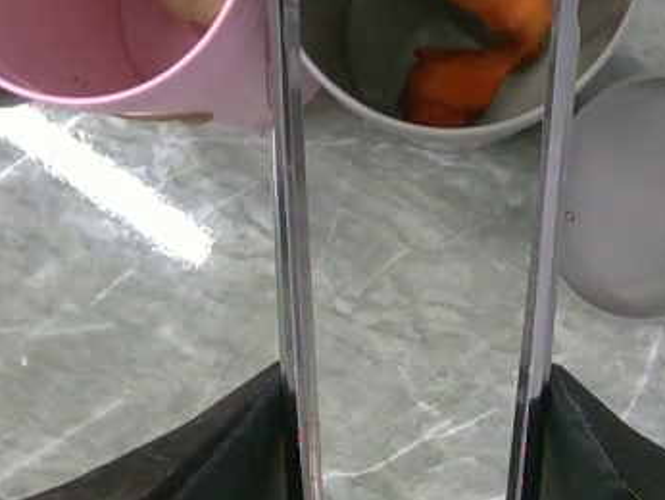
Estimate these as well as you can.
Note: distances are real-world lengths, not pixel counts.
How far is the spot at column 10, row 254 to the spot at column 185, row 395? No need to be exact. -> Measured point to point, the spot at column 10, row 254 and the spot at column 185, row 395 are 11 centimeters apart.
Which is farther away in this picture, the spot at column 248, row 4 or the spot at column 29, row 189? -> Ranking the spot at column 248, row 4 and the spot at column 29, row 189 by depth, the farther comes out as the spot at column 29, row 189.
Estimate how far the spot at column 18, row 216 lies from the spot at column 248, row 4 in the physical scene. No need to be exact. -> The estimated distance from the spot at column 18, row 216 to the spot at column 248, row 4 is 23 centimeters.
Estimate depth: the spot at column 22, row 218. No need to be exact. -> From the look of it, the spot at column 22, row 218 is 40 centimeters from the camera.
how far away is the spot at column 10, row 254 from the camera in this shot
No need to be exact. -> The photo places the spot at column 10, row 254 at a depth of 41 centimeters.
